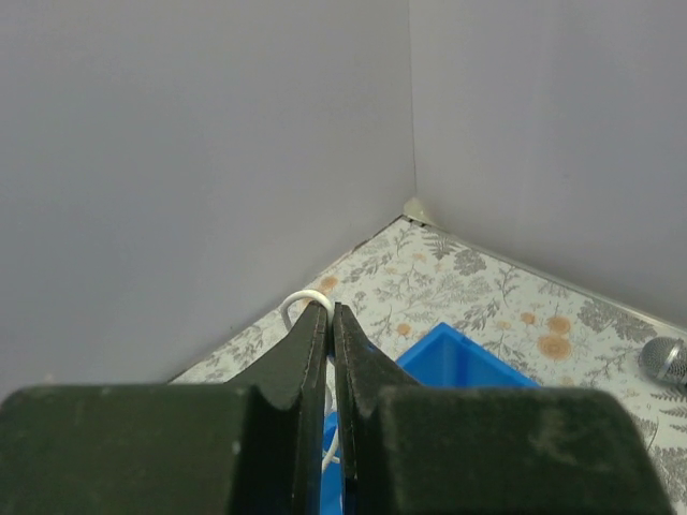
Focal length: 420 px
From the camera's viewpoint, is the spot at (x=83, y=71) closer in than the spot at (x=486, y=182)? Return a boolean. True
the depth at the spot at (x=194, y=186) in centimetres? About 52.6 cm
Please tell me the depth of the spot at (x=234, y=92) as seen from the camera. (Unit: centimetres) About 51.6 cm
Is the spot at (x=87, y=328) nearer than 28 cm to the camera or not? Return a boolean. False
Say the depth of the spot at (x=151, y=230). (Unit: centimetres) About 51.0 cm
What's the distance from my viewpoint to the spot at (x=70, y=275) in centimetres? About 46.4 cm
